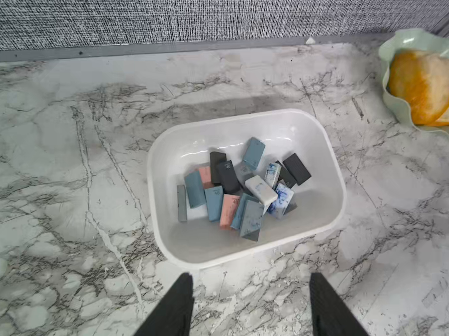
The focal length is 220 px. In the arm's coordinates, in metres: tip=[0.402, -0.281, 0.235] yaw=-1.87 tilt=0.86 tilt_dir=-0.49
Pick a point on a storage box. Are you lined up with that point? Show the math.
Storage box: pixel (159, 230)
Spot straight below the gripper: (216, 262)
Gap right in the picture ≈ -0.063 m
Gap up in the picture ≈ 0.031 m
Picture right, in the arm's axes = (cos(yaw), sin(yaw)) = (cos(-1.87), sin(-1.87)) = (-0.295, -0.956)
Picture up, in the arm's axes = (-sin(yaw), cos(yaw)) = (0.956, -0.295)
Move = gap right * picture right + gap up * picture up = -0.063 * (-0.295, -0.956) + 0.031 * (0.956, -0.295) = (0.048, 0.051) m
Target = tip + move = (0.402, -0.281) + (0.048, 0.051) = (0.450, -0.230) m
Length of the move = sqrt(0.048^2 + 0.051^2) = 0.070 m
Lined up (within 0.02 m)? 0.070 >= 0.02, so no
